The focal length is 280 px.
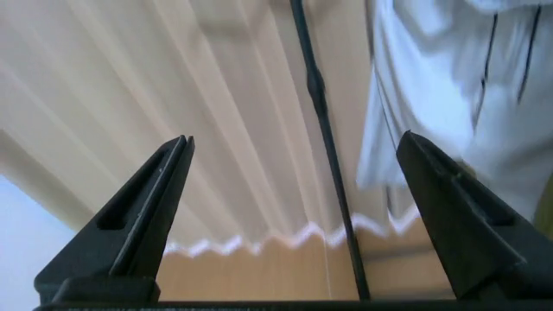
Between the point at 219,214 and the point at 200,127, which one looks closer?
the point at 200,127

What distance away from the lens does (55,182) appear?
1.201 metres

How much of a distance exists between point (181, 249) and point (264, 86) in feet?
3.497

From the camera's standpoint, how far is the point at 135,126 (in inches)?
38.67

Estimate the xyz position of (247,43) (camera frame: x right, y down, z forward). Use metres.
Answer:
(-0.083, -0.309, 0.794)

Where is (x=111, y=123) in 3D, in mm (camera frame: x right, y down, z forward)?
(-580, -104, 980)

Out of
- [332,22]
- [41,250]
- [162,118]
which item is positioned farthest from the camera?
[41,250]

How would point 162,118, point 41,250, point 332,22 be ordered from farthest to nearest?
point 41,250, point 162,118, point 332,22

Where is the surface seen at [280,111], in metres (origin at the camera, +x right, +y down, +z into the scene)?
(0.011, -0.141, 0.949)

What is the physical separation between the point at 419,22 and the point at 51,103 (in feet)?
3.635

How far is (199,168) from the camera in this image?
1.077 m

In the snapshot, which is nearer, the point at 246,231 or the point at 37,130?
the point at 37,130

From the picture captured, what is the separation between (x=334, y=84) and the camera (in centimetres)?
87.8

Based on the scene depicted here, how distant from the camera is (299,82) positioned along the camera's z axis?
0.826m

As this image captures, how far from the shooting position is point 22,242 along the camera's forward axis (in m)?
1.171

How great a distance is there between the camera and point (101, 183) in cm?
119.5

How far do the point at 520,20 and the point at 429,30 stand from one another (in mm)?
159

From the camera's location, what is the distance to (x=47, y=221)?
1.268 meters

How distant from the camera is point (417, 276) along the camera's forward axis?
3.476 ft

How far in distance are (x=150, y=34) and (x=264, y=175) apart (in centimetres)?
59.3

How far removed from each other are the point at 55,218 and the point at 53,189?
6.63 inches

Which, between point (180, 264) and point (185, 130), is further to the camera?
point (180, 264)

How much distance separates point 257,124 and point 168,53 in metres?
0.341
